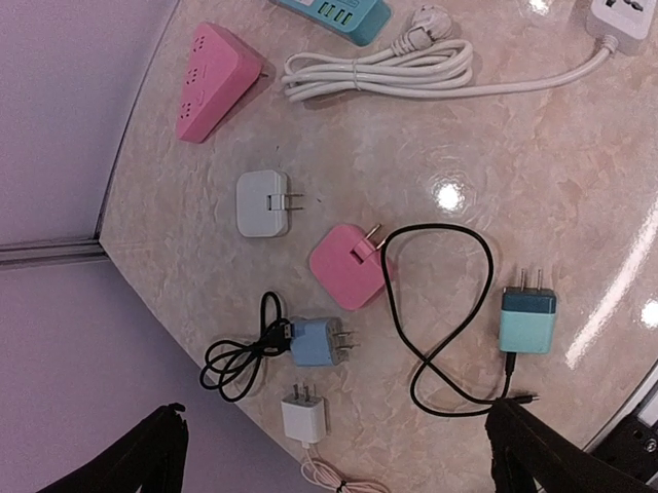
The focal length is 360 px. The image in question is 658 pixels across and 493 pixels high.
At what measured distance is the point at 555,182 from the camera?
0.234 m

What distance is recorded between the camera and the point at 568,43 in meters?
0.215

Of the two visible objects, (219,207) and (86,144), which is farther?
(86,144)

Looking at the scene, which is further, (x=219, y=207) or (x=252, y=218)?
(x=219, y=207)

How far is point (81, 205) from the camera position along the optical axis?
53.4cm

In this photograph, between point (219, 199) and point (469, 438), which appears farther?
point (219, 199)

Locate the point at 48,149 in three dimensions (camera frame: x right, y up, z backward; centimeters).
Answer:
(-43.0, 14.9, -42.5)

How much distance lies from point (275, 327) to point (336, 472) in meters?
0.176

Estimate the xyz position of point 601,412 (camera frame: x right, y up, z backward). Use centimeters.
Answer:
(22.4, -13.6, -21.9)

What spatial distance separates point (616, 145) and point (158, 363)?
1.879ft

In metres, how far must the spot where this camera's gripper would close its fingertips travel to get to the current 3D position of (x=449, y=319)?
0.211

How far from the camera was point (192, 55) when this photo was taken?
36.9 cm

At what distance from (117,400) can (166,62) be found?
0.463m

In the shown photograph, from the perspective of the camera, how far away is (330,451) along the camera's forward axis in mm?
348

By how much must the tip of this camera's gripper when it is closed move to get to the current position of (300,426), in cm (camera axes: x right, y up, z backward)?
(-3.0, -12.8, -23.8)

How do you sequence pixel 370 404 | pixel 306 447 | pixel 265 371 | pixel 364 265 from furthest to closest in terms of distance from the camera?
pixel 265 371 > pixel 306 447 > pixel 370 404 > pixel 364 265

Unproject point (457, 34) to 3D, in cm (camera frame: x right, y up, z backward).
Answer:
(10.8, 18.1, -26.0)

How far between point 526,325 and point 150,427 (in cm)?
24.0

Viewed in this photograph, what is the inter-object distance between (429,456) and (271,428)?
186 mm

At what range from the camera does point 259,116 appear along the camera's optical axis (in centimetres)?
36.4

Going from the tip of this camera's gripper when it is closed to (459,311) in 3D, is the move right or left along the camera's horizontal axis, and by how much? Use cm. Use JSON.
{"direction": "right", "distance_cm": 10.3}

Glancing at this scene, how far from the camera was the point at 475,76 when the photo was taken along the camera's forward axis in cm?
25.7

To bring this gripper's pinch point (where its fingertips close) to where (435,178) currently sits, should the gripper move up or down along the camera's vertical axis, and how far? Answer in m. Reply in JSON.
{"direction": "up", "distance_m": 0.106}

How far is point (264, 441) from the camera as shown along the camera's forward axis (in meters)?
0.420

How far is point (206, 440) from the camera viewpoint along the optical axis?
0.383m

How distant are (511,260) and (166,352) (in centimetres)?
46.4

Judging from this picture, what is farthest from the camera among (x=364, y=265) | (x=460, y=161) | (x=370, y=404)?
(x=370, y=404)
